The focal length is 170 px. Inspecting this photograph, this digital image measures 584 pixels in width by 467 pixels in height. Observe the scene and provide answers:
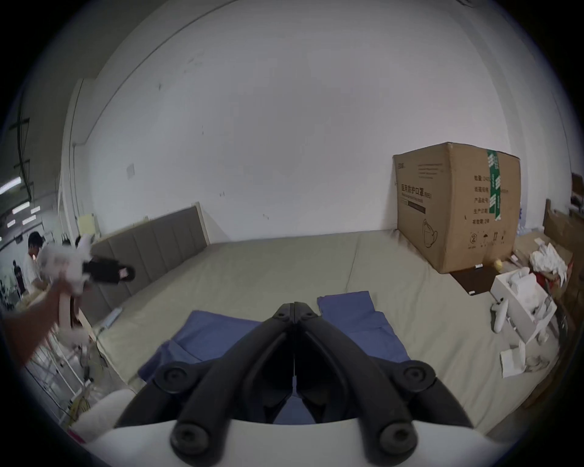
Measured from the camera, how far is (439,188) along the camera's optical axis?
1.611 ft

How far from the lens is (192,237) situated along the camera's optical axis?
1207 millimetres

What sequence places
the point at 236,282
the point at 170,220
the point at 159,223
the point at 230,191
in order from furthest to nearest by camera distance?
the point at 230,191, the point at 170,220, the point at 159,223, the point at 236,282

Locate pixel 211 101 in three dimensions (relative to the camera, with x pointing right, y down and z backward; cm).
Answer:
(-64.4, -106.5, -102.3)

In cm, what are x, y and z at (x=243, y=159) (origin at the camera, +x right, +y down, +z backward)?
(-34.9, -53.5, -114.0)

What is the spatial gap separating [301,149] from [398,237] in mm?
821

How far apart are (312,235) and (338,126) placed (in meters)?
0.764

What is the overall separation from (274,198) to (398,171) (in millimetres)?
852

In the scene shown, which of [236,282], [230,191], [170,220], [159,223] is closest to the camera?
[236,282]

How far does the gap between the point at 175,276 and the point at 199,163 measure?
2.996 feet

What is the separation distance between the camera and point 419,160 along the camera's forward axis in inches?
23.88

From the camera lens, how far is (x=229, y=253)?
3.580 ft

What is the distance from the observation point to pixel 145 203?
4.890ft

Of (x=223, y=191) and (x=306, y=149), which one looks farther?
(x=223, y=191)

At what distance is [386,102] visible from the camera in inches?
31.56

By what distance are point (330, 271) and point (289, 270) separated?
0.609ft

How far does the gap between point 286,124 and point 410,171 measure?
81.5 centimetres

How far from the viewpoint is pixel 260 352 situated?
0.061 m

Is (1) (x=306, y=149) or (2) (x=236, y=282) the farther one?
(1) (x=306, y=149)

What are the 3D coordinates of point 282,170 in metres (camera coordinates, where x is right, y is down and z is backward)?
(-0.064, -0.427, -1.114)

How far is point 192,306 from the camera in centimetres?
57.0

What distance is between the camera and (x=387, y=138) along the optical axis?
89.5cm

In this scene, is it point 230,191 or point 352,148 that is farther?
point 230,191
